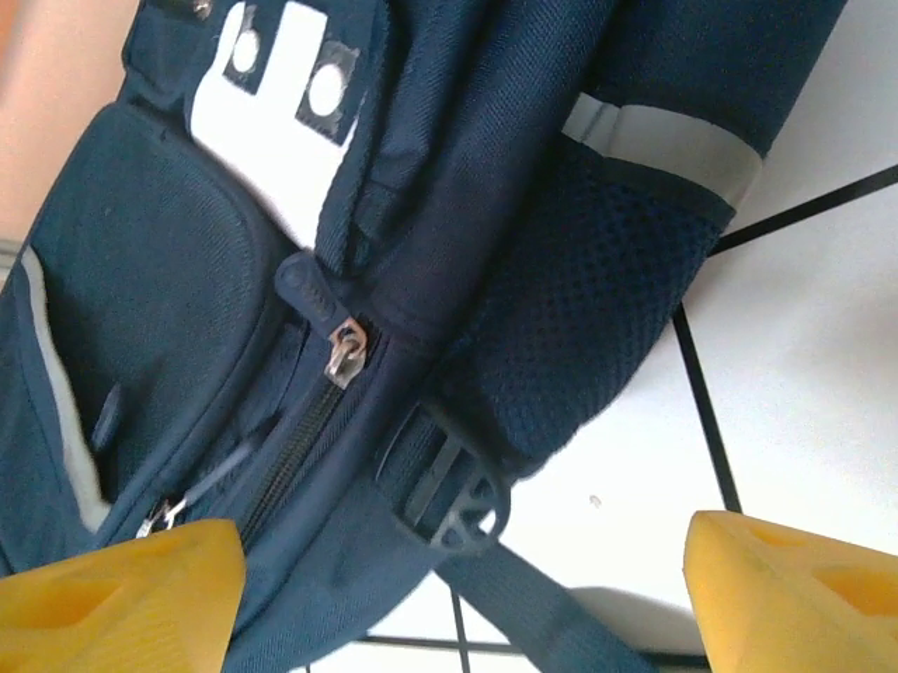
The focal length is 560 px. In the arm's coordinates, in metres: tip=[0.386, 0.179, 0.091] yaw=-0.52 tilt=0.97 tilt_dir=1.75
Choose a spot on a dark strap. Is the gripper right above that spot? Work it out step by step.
Dark strap: at (542, 617)
Going straight down, the gripper lands at: (661, 512)
Gap right in the image ≈ -0.038 m
Gap up in the image ≈ -0.032 m
Image right, in the arm's axes = (cos(yaw), sin(yaw)) = (cos(-0.52), sin(-0.52)) = (0.868, -0.497)
Image up, in the arm's axes = (-sin(yaw), cos(yaw)) = (0.497, 0.868)
Move = gap right × image right + gap up × image up = -0.038 × (0.868, -0.497) + (-0.032) × (0.497, 0.868) = (-0.049, -0.009) m
Goal = tip + move = (0.386, 0.179) + (-0.049, -0.009) = (0.337, 0.170) m
Distance to move = √((-0.049)² + (-0.009)²) = 0.050 m
Lined up (within 0.02 m)? 0.050 ≥ 0.02, so no
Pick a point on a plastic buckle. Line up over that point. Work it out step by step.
Plastic buckle: at (449, 499)
Going straight down, the gripper lands at: (661, 512)
Gap right in the image ≈ -0.029 m
Gap up in the image ≈ 0.005 m
Image right, in the arm's axes = (cos(yaw), sin(yaw)) = (cos(-0.52), sin(-0.52)) = (0.868, -0.497)
Image up, in the arm's axes = (-sin(yaw), cos(yaw)) = (0.497, 0.868)
Move = gap right × image right + gap up × image up = -0.029 × (0.868, -0.497) + 0.005 × (0.497, 0.868) = (-0.023, 0.019) m
Goal = tip + move = (0.386, 0.179) + (-0.023, 0.019) = (0.363, 0.198) m
Distance to move = √((-0.023)² + 0.019²) = 0.030 m
Lined up before moving (within 0.02 m)? 0.030 ≥ 0.02, so no
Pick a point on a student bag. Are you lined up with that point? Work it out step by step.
Student bag: at (463, 184)
Going straight down, the gripper lands at: (661, 512)
Gap right in the image ≈ -0.012 m
Gap up in the image ≈ 0.078 m
Image right, in the arm's axes = (cos(yaw), sin(yaw)) = (cos(-0.52), sin(-0.52)) = (0.868, -0.497)
Image up, in the arm's axes = (-sin(yaw), cos(yaw)) = (0.497, 0.868)
Move = gap right × image right + gap up × image up = -0.012 × (0.868, -0.497) + 0.078 × (0.497, 0.868) = (0.028, 0.074) m
Goal = tip + move = (0.386, 0.179) + (0.028, 0.074) = (0.414, 0.253) m
Distance to move = √(0.028² + 0.074²) = 0.079 m
Lined up (within 0.02 m)? 0.079 ≥ 0.02, so no
